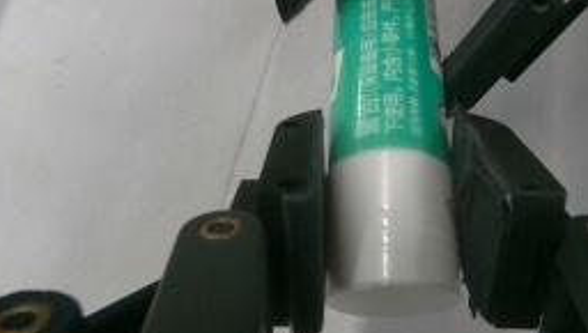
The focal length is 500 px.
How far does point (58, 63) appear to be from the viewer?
0.626 ft

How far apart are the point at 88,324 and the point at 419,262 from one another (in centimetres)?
5.0

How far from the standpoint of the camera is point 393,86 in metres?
0.091

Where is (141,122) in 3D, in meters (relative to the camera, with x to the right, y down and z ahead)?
(-0.051, -0.014, 0.177)

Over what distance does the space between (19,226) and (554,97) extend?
17.9 centimetres

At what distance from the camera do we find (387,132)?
0.087m

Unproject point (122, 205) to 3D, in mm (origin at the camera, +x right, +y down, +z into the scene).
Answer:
(-54, 13, 168)

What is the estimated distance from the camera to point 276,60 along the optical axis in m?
0.176

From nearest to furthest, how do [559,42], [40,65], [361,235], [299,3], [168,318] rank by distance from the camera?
[168,318], [361,235], [299,3], [559,42], [40,65]

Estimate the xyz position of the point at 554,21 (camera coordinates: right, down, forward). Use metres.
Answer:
(0.056, -0.031, 0.104)

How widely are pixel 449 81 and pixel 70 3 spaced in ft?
0.498

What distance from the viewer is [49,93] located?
0.187 metres

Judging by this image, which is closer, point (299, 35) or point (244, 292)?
point (244, 292)

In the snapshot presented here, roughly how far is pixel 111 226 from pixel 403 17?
11.5cm

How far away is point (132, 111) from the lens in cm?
17.9

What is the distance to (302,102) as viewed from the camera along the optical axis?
0.169 meters

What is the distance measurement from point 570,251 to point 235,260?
49 millimetres

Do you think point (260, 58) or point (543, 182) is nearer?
point (543, 182)

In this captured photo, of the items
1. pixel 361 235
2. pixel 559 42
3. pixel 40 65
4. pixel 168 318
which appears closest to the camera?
pixel 168 318

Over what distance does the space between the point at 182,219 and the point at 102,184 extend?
3.1 cm

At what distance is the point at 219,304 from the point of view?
2.46 inches

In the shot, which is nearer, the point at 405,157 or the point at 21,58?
the point at 405,157

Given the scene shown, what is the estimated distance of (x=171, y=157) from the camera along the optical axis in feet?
0.559
